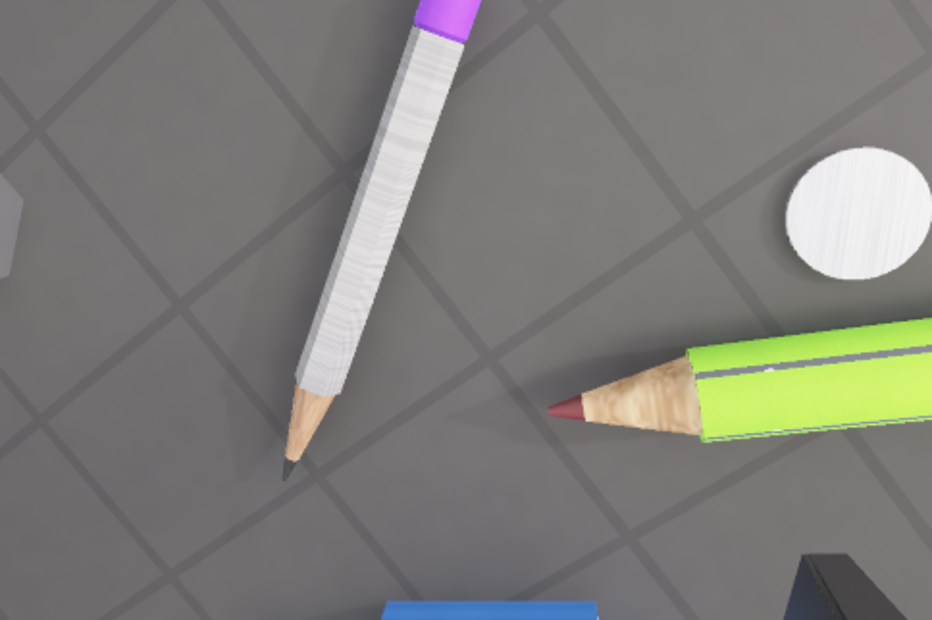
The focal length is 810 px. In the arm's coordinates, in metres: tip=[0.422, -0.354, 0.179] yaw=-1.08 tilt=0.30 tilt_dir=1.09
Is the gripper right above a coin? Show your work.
Coin: at (857, 212)
Spot straight below the gripper: (445, 360)
Gap right in the image ≈ 0.076 m
Gap up in the image ≈ 0.033 m
Image right, in the arm's axes = (cos(yaw), sin(yaw)) = (cos(-1.08), sin(-1.08)) = (0.471, -0.882)
Image up, in the arm's axes = (-sin(yaw), cos(yaw)) = (0.882, 0.471)
Move = gap right * image right + gap up * image up = 0.076 * (0.471, -0.882) + 0.033 * (0.882, 0.471) = (0.065, -0.051) m
Target = tip + move = (0.422, -0.354) + (0.065, -0.051) = (0.487, -0.405) m
Distance to move = sqrt(0.065^2 + (-0.051)^2) = 0.083 m
Lined up (within 0.02 m)? 0.083 >= 0.02, so no
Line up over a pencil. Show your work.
Pencil: at (382, 197)
Spot straight below the gripper: (445, 360)
Gap right in the image ≈ -0.011 m
Gap up in the image ≈ 0.035 m
Image right, in the arm's axes = (cos(yaw), sin(yaw)) = (cos(-1.08), sin(-1.08)) = (0.471, -0.882)
Image up, in the arm's axes = (-sin(yaw), cos(yaw)) = (0.882, 0.471)
Move = gap right * image right + gap up * image up = -0.011 * (0.471, -0.882) + 0.035 * (0.882, 0.471) = (0.026, 0.026) m
Target = tip + move = (0.422, -0.354) + (0.026, 0.026) = (0.448, -0.328) m
Distance to move = sqrt(0.026^2 + 0.026^2) = 0.037 m
Lined up already (within 0.02 m)? 0.037 >= 0.02, so no
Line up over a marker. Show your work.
Marker: at (827, 380)
Spot straight below the gripper: (445, 360)
Gap right in the image ≈ 0.069 m
Gap up in the image ≈ 0.006 m, after correcting for the viewing angle (in raw pixels, the point is below the landing spot)
Image right, in the arm's axes = (cos(yaw), sin(yaw)) = (cos(-1.08), sin(-1.08)) = (0.471, -0.882)
Image up, in the arm's axes = (-sin(yaw), cos(yaw)) = (0.882, 0.471)
Move = gap right * image right + gap up * image up = 0.069 * (0.471, -0.882) + 0.006 * (0.882, 0.471) = (0.038, -0.058) m
Target = tip + move = (0.422, -0.354) + (0.038, -0.058) = (0.460, -0.412) m
Distance to move = sqrt(0.038^2 + (-0.058)^2) = 0.069 m
Lined up already (within 0.02 m)? 0.069 >= 0.02, so no
